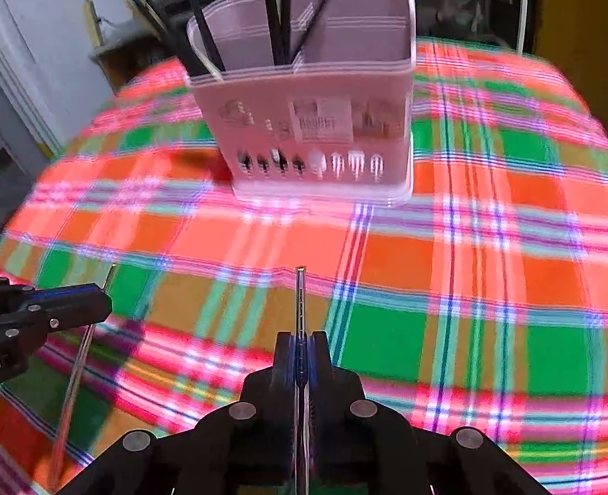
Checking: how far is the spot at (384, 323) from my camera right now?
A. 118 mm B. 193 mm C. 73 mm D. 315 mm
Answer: B. 193 mm
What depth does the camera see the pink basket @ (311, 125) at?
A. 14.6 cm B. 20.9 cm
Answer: B. 20.9 cm
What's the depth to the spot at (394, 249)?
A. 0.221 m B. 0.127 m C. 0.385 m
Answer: A. 0.221 m
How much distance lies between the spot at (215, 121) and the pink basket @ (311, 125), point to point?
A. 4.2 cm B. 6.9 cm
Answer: B. 6.9 cm
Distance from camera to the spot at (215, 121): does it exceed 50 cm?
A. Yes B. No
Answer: B. No
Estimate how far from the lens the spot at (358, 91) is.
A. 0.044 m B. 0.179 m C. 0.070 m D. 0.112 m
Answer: B. 0.179 m
